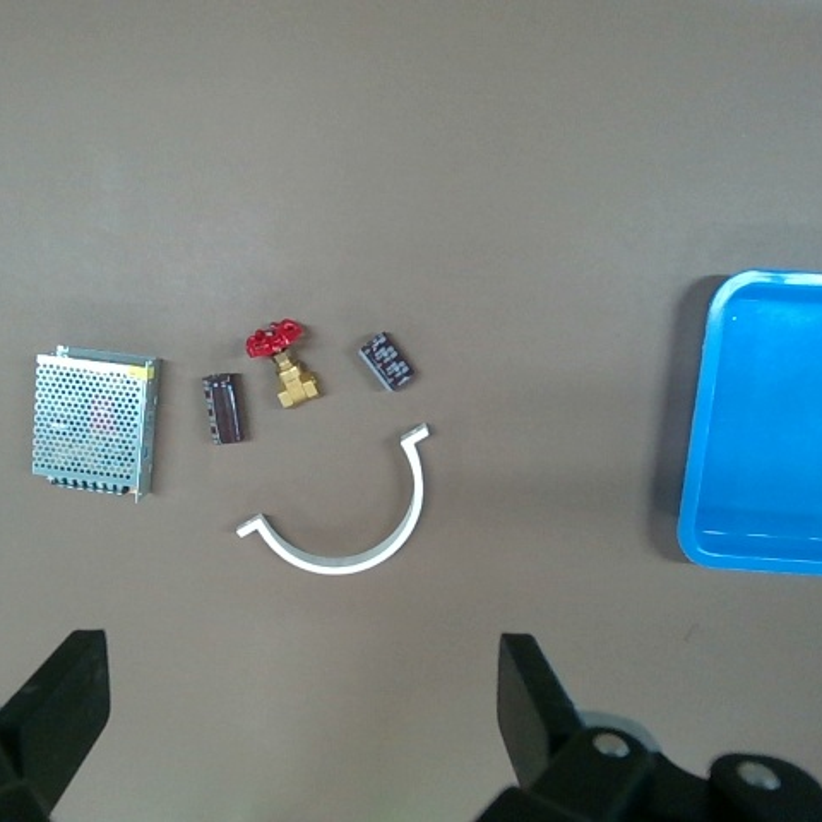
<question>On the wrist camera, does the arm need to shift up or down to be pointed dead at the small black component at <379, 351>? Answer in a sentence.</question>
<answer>To line up on the small black component at <379, 351>, the camera view shows the gripper should go up.</answer>
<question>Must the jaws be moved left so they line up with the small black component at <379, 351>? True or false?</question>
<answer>False</answer>
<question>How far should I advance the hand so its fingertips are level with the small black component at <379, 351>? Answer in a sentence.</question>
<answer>The small black component at <379, 351> lies ahead of the gripper tips, along the gripper axis, by 431 mm.</answer>
